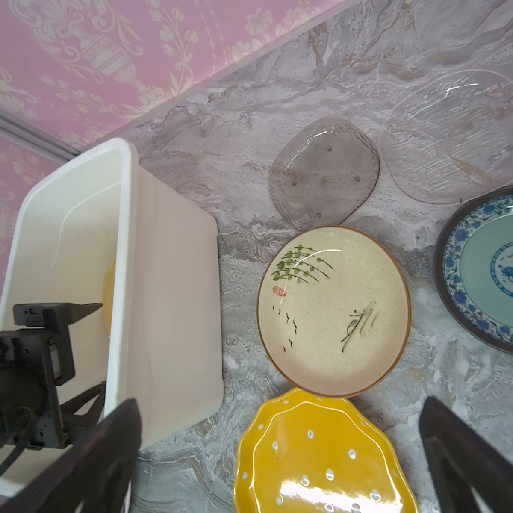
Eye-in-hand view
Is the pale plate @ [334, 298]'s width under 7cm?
Nope.
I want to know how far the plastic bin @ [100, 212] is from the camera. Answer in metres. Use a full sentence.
The camera sees the plastic bin @ [100, 212] at a depth of 0.436m.
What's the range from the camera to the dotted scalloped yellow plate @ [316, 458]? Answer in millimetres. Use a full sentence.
The dotted scalloped yellow plate @ [316, 458] has a depth from the camera of 318mm.
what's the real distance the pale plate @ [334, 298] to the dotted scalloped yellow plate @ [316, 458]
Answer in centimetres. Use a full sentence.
The dotted scalloped yellow plate @ [316, 458] lies at a distance from the pale plate @ [334, 298] of about 16.5cm.
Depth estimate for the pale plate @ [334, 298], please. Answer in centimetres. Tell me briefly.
Measured from the camera, the pale plate @ [334, 298] is 34.9cm away.
